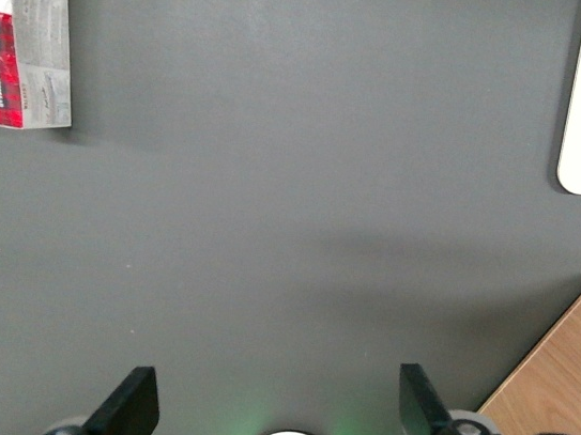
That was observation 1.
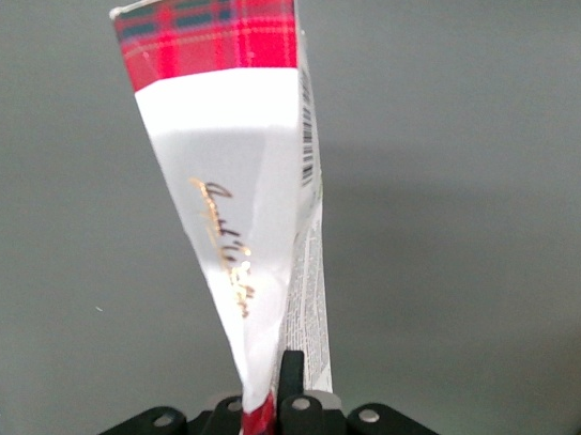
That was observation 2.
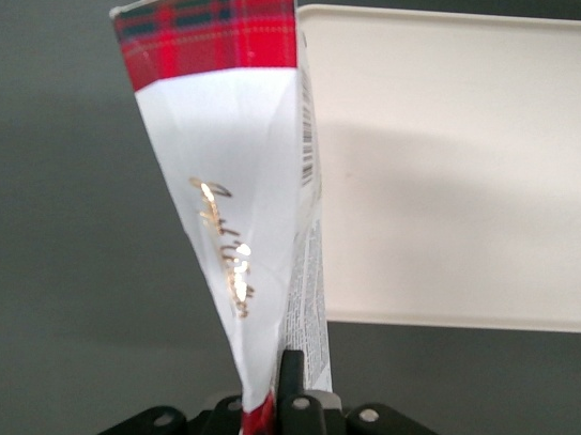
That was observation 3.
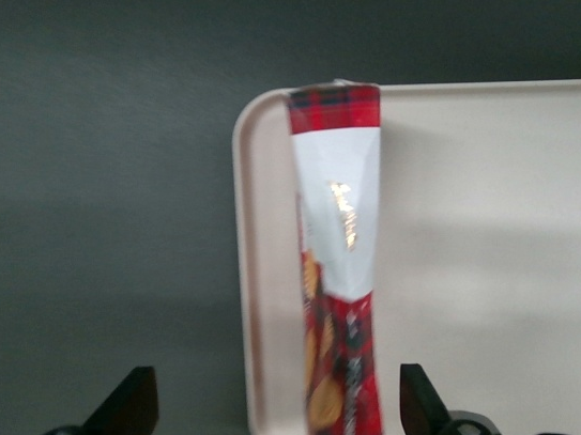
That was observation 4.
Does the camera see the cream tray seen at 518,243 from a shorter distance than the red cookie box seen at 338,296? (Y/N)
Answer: N
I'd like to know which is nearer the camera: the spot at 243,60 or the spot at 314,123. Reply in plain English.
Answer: The spot at 243,60 and the spot at 314,123 differ in depth, and the closer of them is the spot at 314,123.
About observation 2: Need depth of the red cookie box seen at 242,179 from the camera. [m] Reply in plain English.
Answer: From where the picture was taken, the red cookie box seen at 242,179 is about 0.101 m away.
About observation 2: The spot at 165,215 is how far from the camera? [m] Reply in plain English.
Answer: The image puts the spot at 165,215 at a depth of 0.554 m.
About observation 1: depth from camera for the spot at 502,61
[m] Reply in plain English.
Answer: Relative to the camera, the spot at 502,61 sits at a depth of 0.519 m.
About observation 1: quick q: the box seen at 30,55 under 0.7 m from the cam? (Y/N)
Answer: Y
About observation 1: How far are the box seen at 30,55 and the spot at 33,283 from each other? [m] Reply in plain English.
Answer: Going straight from the box seen at 30,55 to the spot at 33,283 covers 0.347 m.
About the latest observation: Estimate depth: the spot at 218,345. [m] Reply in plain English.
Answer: Judging by eye, the spot at 218,345 is 0.300 m from the camera.
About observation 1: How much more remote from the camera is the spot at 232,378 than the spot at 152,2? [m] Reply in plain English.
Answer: Depth-wise, the spot at 232,378 exceeds the spot at 152,2 by 0.128 m.
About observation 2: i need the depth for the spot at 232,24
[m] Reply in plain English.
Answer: The distance between the lens and the spot at 232,24 is 0.094 m.
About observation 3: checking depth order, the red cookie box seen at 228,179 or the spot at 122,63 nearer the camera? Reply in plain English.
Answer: Comparing how far the red cookie box seen at 228,179 and the spot at 122,63 are from the camera, the nearer is the red cookie box seen at 228,179.
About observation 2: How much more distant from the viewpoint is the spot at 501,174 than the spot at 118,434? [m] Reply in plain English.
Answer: From the camera, the spot at 501,174 is more distant than the spot at 118,434 by 0.423 m.
